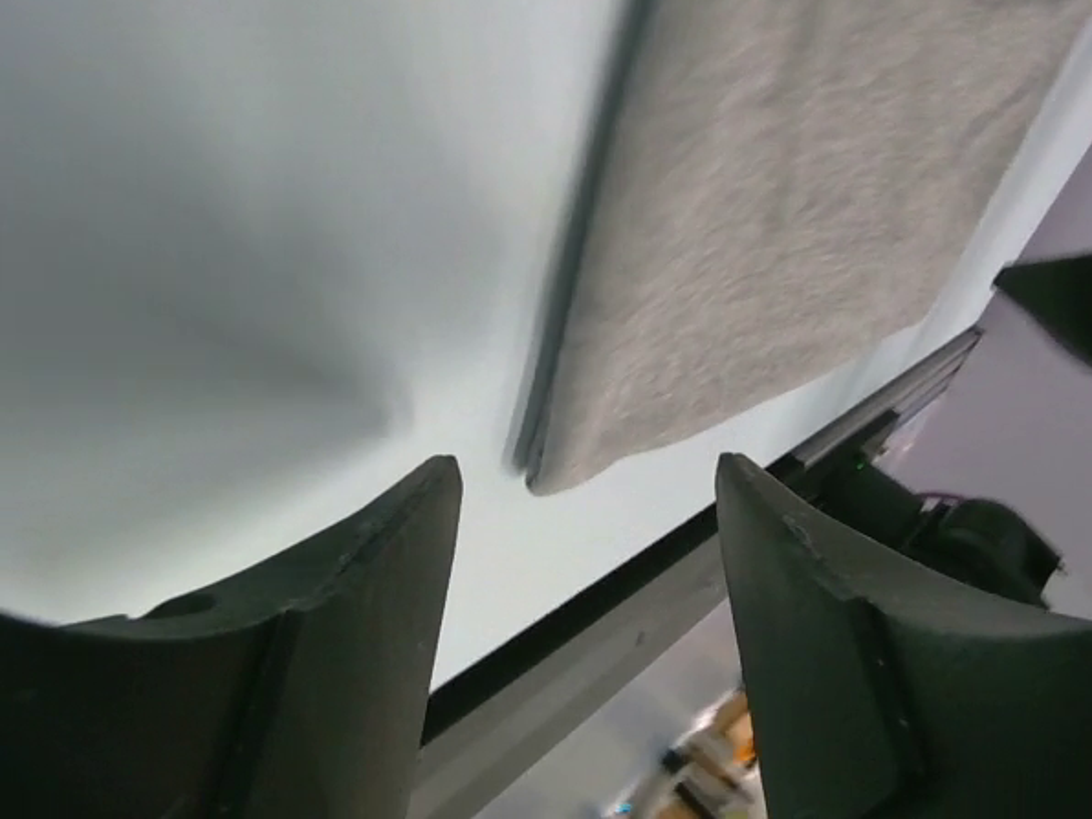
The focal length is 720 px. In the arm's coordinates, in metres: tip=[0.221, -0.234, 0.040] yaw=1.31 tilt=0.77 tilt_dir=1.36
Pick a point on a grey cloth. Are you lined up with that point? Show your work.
Grey cloth: pixel (832, 96)
Going straight down, the gripper lands at: (477, 368)
Gap right in the image ≈ 0.113 m
Gap up in the image ≈ 0.029 m
Image right, in the arm's axes = (cos(yaw), sin(yaw)) = (cos(1.31), sin(1.31)) = (0.258, 0.966)
Image up, in the arm's axes = (-sin(yaw), cos(yaw)) = (-0.966, 0.258)
Move = gap right · image right + gap up · image up = 0.113 · (0.258, 0.966) + 0.029 · (-0.966, 0.258) = (0.001, 0.117) m
Target = tip + move = (0.221, -0.234) + (0.001, 0.117) = (0.222, -0.117) m
Length of the move = √(0.001² + 0.117²) = 0.117 m
Lined up (within 0.02 m)? 0.117 ≥ 0.02, so no
